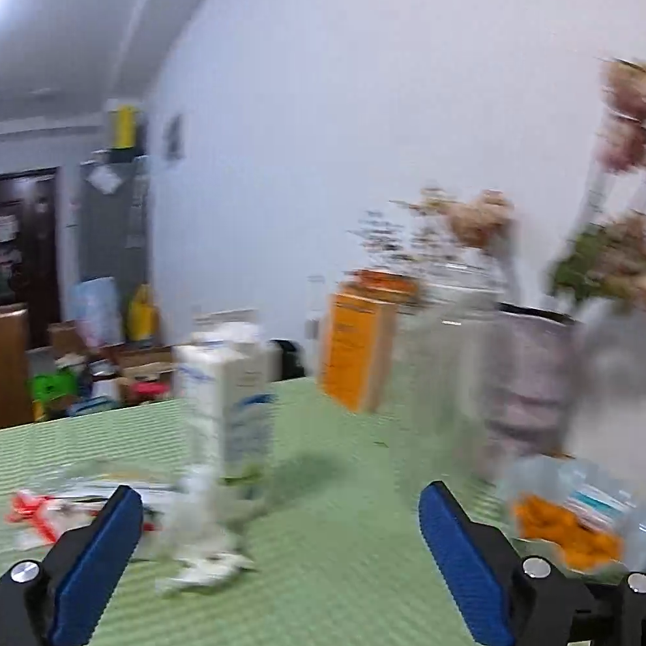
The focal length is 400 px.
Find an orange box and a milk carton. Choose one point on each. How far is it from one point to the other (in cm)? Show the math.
Orange box: pixel (358, 334), depth ≈ 74.3 cm
Milk carton: pixel (225, 372), depth ≈ 36.6 cm
Gap across the image ≈ 21.1 cm
Depth gap = 74.3 - 36.6 = 37.7 cm
Distance = sqrt(gap across the image^2 + depth gap^2) = sqrt(21.1^2 + 37.7^2) = 43.2 cm
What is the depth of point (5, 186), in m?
3.331
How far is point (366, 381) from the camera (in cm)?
73.4
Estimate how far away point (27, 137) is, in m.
3.239
